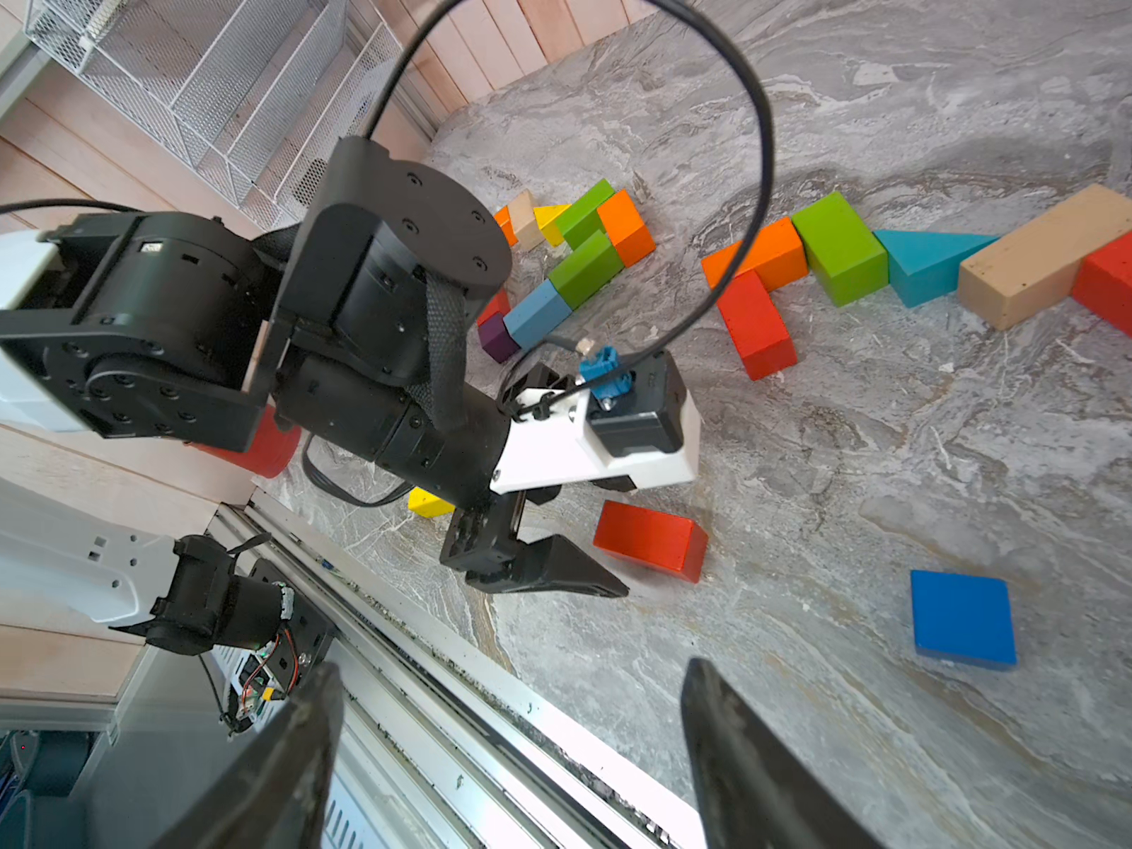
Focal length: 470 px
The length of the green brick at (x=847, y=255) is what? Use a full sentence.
The object referred to as the green brick at (x=847, y=255) is roughly 6.5 cm long.
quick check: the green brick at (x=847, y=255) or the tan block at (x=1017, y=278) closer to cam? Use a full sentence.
Comparing the green brick at (x=847, y=255) with the tan block at (x=1017, y=278), the nearer to the camera is the tan block.
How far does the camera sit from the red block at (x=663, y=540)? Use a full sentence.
Measured from the camera, the red block at (x=663, y=540) is 28.1 cm away.
